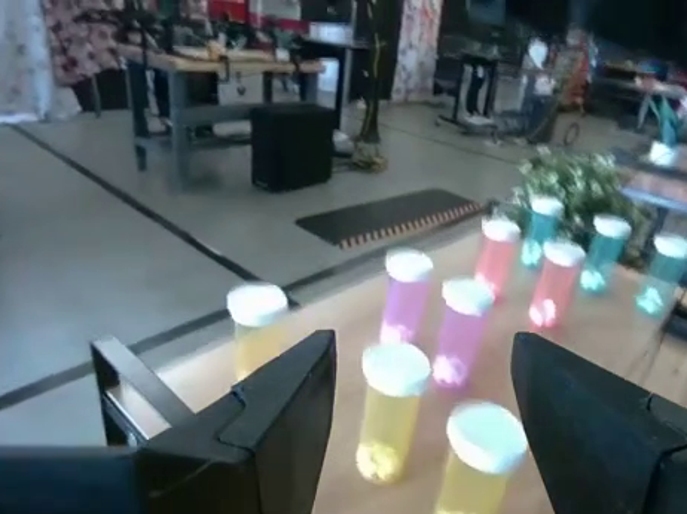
Compute the real length of the pink bottle at (556, 287). Tell me briefly.
Roughly 0.07 meters at its longest.
Is the white cap at (484, 428) more than 0.06 meters in width? Write 1 for yes and 0 for no.
0
0.014 meters wide hole, the pink bottle at (556, 287) pass or not
Write 1 for yes and 0 for no.
0
Which one's further back, the pink bottle at (556, 287) or the yellow bottle at (394, 363)? Tell me briefly.
The more distant is the pink bottle.
